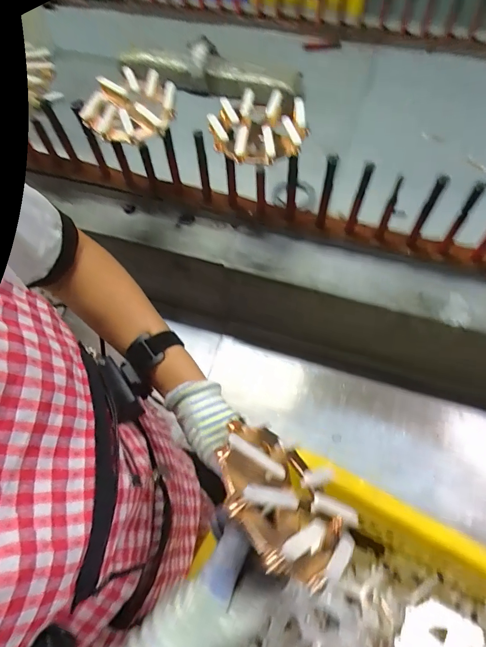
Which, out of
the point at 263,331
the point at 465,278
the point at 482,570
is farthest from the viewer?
the point at 263,331

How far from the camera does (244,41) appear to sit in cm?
105.3

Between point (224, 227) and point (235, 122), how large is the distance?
19.2cm

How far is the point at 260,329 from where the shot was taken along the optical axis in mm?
790

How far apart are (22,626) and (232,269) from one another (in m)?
0.530

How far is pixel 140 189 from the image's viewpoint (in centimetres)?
73.7

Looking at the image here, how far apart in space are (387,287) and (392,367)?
0.596 ft

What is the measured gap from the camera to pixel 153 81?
0.597 m

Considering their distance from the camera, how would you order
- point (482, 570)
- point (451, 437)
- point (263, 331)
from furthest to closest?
point (263, 331) > point (451, 437) > point (482, 570)

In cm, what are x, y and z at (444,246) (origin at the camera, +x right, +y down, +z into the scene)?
(32.3, -12.4, 62.2)

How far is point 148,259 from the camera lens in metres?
0.744

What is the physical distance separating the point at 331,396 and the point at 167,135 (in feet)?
1.791

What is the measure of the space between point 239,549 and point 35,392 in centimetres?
20.2

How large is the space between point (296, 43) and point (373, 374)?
3.008 ft

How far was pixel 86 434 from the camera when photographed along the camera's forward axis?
29.4 centimetres

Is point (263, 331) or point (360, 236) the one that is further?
point (263, 331)

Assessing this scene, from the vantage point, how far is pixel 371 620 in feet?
1.811

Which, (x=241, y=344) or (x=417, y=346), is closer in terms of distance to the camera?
(x=417, y=346)

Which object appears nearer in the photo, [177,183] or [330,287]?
[330,287]

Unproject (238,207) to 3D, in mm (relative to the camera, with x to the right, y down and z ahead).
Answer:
(-7, -210, 700)

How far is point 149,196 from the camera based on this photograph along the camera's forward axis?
29.03 inches

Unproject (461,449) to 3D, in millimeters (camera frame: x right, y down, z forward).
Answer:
(377, 219, 668)

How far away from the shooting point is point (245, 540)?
31.9cm
